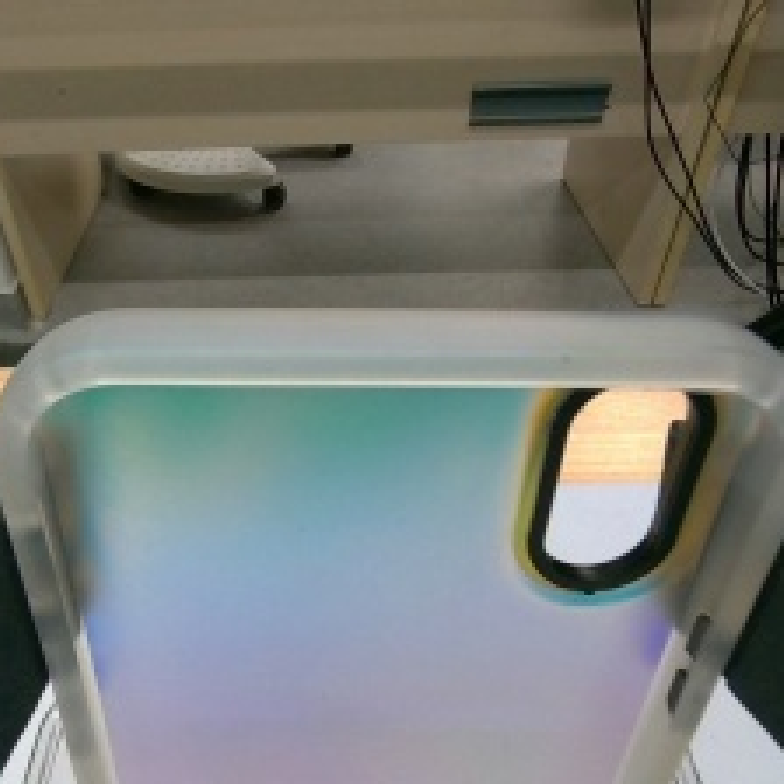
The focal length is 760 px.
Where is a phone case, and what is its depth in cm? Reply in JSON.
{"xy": [348, 670], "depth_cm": 8.4}
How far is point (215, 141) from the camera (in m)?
1.253
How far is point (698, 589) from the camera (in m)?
0.077
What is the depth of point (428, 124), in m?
1.228
